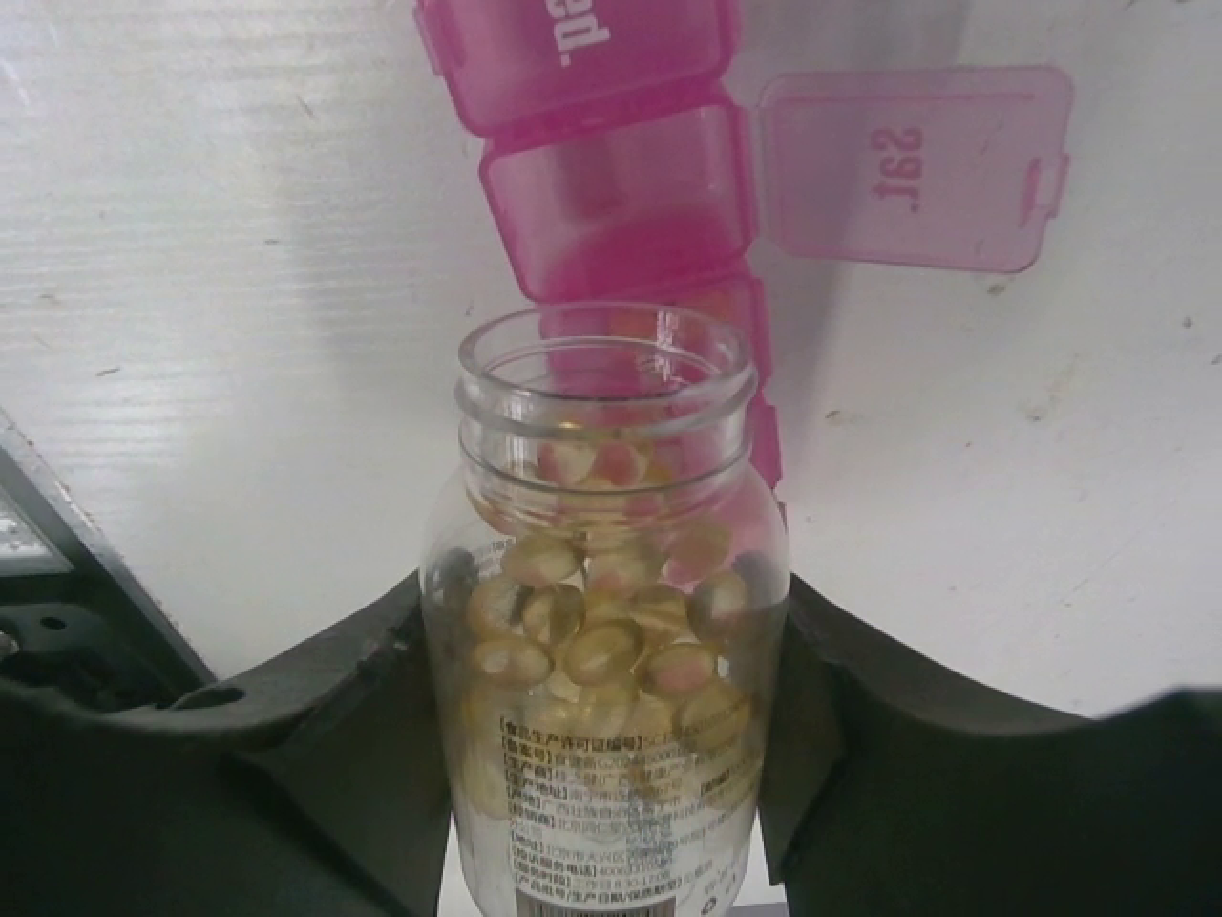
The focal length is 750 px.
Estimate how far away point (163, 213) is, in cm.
13.1
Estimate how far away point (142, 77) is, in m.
0.116
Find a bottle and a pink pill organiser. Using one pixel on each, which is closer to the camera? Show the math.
Bottle: pixel (604, 572), depth ≈ 8.8 cm
Pink pill organiser: pixel (634, 182), depth ≈ 11.1 cm
Depths: 8.8 < 11.1
Closer: bottle
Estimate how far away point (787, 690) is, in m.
0.101
